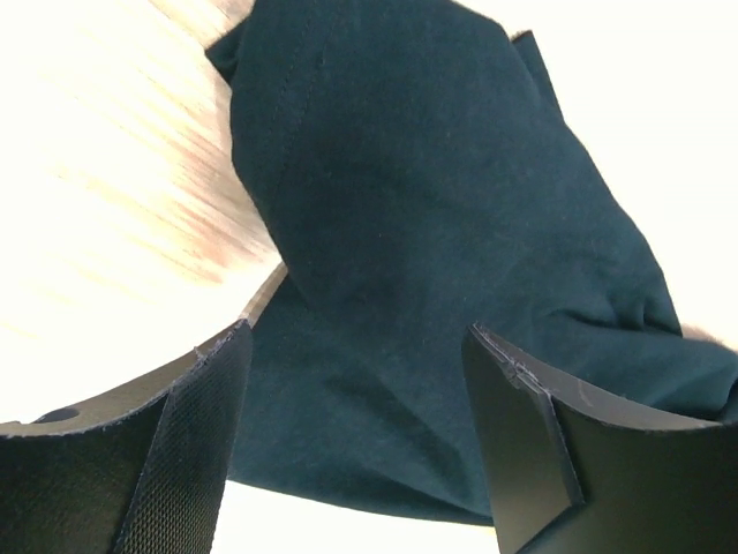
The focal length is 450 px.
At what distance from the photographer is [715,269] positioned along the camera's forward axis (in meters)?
0.279

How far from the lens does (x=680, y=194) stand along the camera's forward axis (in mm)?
241

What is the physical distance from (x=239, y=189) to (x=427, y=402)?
0.116 meters

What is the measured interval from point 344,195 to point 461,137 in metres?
0.046

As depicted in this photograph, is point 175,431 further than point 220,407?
No

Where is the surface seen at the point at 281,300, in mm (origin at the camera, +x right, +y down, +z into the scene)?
(-34, 8, 176)

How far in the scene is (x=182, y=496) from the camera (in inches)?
3.73

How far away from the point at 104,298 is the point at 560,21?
199 millimetres

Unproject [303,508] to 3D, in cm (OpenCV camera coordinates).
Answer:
(-3.3, 11.4, 22.3)

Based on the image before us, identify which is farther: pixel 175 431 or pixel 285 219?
pixel 285 219

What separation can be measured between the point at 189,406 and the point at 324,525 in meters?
0.168

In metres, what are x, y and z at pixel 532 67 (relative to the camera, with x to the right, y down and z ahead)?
(0.063, -0.083, 0.175)

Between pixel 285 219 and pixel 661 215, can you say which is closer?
pixel 285 219

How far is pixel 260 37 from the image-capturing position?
0.131 meters

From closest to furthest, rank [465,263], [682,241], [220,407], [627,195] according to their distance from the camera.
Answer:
[220,407] → [465,263] → [627,195] → [682,241]

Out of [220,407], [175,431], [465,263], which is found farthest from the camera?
[465,263]

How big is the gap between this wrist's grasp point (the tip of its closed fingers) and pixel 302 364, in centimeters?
4.8

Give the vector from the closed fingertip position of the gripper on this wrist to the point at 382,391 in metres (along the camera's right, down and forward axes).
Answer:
(0.009, 0.031, 0.049)

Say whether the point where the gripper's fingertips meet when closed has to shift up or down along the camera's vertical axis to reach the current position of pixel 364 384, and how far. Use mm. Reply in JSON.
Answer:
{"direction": "down", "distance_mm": 27}

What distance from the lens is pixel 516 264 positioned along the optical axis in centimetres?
19.5

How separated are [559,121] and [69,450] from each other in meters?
0.190

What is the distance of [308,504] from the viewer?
22.3 cm

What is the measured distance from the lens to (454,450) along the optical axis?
0.687 feet

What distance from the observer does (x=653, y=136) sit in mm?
218

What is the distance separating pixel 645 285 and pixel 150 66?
0.247m

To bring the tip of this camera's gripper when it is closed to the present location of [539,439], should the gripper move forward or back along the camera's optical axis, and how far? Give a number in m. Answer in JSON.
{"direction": "back", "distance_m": 0.060}

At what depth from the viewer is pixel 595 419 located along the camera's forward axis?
0.073 m
